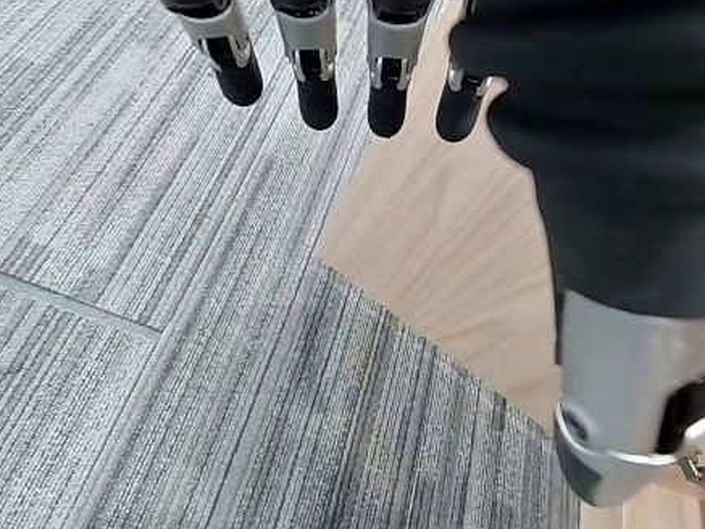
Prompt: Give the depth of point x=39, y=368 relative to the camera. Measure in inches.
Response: 19.2 in

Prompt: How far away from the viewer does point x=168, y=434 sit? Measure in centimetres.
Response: 49.3 cm

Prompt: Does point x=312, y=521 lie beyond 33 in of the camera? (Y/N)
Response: N

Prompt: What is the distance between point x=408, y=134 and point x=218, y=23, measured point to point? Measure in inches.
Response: 10.4 in

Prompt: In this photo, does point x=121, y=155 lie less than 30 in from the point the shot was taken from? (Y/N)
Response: Y

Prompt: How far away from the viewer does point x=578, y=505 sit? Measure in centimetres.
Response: 57.9 cm

